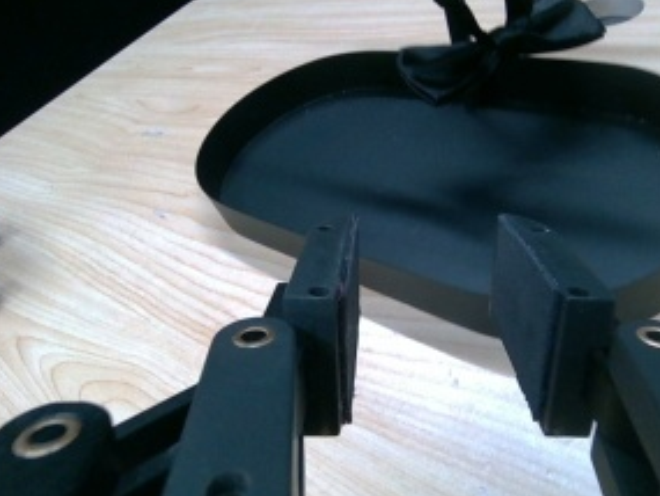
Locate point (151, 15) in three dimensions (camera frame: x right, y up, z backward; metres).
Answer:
(-0.438, 0.580, -1.292)

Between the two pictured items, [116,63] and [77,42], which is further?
[77,42]

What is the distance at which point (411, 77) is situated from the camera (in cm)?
22.3

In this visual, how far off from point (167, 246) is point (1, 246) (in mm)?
165

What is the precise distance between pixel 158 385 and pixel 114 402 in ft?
0.077

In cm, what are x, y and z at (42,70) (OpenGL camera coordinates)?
(-59.0, 36.9, -110.3)

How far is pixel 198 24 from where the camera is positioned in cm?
61.5

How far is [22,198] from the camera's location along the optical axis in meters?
0.452

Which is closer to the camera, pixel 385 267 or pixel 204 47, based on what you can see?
pixel 385 267

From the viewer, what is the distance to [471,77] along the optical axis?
0.221 m

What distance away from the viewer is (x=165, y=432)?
0.225ft

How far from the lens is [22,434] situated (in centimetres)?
5.9

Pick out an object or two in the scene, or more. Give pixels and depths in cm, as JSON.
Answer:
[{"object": "black bow", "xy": [499, 42], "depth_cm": 22.4}]

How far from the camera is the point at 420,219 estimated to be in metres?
0.256

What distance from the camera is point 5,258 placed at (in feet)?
1.274

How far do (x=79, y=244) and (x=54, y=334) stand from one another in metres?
0.080

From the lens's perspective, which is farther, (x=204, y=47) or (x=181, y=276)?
(x=204, y=47)

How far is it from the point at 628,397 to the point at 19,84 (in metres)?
1.254
